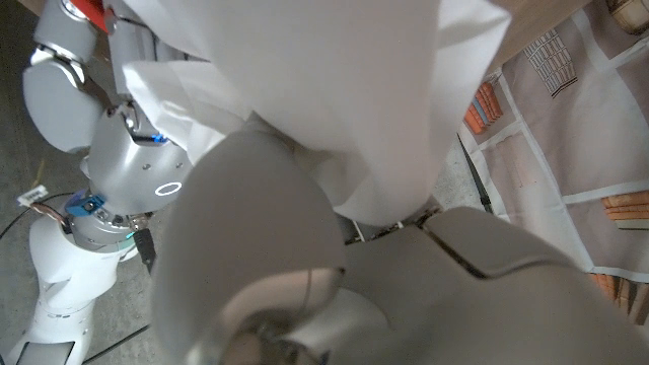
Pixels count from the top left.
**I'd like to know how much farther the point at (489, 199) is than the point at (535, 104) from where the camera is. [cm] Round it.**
22 centimetres

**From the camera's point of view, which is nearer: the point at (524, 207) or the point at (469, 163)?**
the point at (524, 207)

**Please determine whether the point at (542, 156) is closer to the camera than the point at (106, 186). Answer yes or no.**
no

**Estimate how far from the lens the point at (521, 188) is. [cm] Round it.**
63 centimetres

